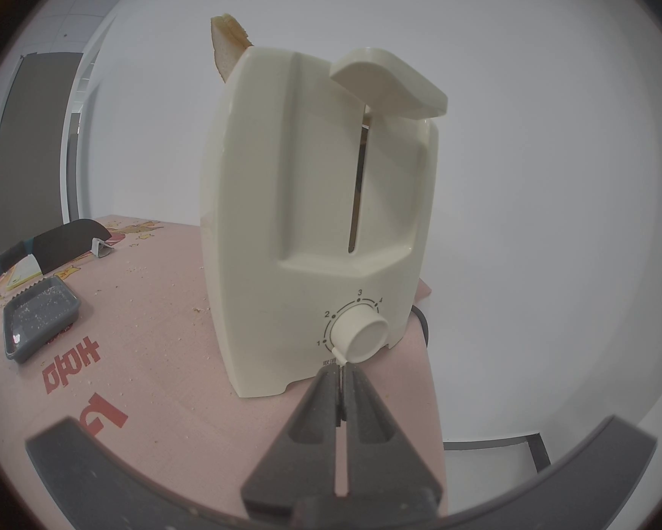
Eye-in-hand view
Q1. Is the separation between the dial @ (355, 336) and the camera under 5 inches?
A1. Yes.

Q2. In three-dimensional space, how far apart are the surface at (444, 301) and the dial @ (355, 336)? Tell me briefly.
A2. approx 12.2 inches

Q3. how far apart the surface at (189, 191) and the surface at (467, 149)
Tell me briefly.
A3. Approximately 24.0 inches.

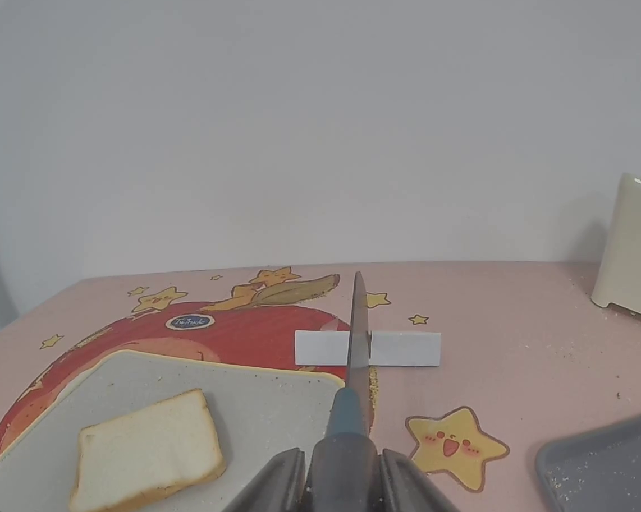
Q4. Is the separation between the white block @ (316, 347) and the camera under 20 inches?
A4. Yes.

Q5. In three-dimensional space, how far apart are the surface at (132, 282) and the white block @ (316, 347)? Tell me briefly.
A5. approx 17.3 inches

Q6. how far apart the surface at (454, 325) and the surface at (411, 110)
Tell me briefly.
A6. Approximately 11.7 inches.

